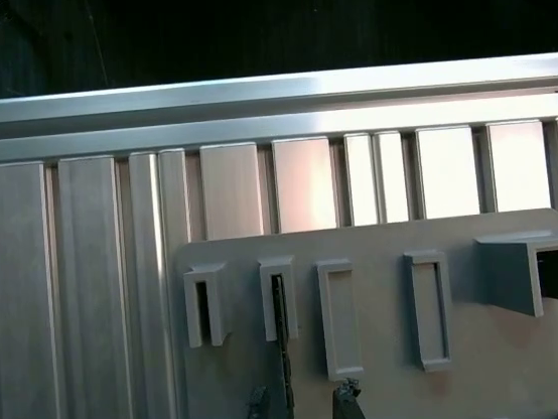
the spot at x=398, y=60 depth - 104 cm
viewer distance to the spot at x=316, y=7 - 105 cm
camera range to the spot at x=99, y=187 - 22 cm
